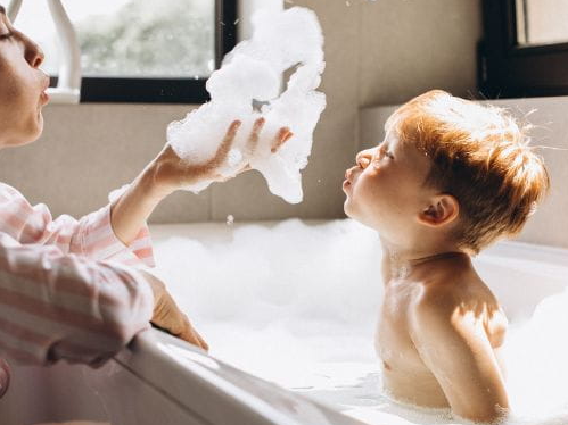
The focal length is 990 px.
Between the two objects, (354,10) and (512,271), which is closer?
(512,271)

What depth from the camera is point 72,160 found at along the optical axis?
2.29 meters

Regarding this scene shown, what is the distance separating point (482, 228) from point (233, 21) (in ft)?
4.70

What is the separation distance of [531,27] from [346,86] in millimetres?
477

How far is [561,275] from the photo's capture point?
5.49 ft

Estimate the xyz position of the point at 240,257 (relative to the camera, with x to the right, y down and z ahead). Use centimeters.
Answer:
(-9, 10, 212)

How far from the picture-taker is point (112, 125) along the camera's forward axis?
2321 millimetres

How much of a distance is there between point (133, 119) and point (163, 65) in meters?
0.30

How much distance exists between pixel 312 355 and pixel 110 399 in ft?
2.68

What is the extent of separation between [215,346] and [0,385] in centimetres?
70

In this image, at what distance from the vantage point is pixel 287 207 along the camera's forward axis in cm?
250

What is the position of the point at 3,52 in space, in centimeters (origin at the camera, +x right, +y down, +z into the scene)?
(-34, -19, 120)

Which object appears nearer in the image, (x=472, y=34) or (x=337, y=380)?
(x=337, y=380)

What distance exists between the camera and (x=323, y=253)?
2185 mm

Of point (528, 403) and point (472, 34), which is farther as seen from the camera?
point (472, 34)

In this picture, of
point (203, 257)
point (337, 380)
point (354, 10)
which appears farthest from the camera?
point (354, 10)

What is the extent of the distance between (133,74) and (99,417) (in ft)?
5.22

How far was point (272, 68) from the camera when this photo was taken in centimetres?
152

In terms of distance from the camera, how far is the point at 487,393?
1229 millimetres

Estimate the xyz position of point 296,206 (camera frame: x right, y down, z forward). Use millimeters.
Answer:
(32, -16, 2522)

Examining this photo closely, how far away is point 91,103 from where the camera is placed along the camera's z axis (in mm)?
2333

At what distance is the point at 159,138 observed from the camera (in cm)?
236

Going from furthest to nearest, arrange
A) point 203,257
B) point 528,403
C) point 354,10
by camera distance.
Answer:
1. point 354,10
2. point 203,257
3. point 528,403
